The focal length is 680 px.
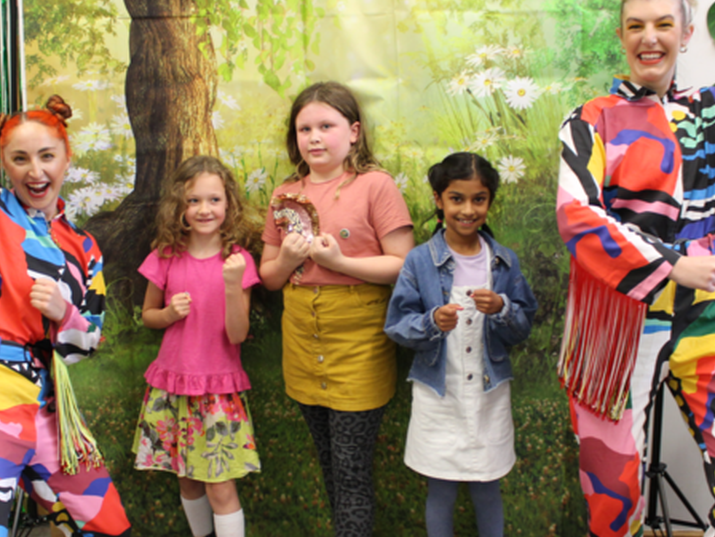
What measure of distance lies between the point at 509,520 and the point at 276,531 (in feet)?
2.89

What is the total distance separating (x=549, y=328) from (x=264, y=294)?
1.04 metres

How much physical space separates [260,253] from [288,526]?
3.49 feet

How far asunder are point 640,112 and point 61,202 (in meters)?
1.69

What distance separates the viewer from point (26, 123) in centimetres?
195

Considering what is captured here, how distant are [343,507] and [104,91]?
1.73 m

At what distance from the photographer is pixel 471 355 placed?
7.04 feet

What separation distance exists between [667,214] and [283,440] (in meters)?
1.57

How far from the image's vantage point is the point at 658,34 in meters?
1.80

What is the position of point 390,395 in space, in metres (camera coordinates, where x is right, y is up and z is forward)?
(0.11, -0.43, 2.32)

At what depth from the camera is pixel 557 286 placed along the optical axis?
2.45 m

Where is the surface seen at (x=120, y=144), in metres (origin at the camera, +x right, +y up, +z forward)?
(-0.90, 0.47, 2.54)

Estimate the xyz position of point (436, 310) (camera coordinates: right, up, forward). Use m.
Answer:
(0.24, -0.13, 2.05)

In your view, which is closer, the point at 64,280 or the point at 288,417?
the point at 64,280

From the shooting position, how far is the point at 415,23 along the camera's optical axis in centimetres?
238

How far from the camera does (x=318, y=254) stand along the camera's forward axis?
2160 mm

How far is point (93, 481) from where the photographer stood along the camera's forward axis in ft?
6.66

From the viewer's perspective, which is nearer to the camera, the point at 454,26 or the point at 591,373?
the point at 591,373

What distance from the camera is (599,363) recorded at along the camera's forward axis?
1.90 m

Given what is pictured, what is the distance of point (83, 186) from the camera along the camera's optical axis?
2.57 meters
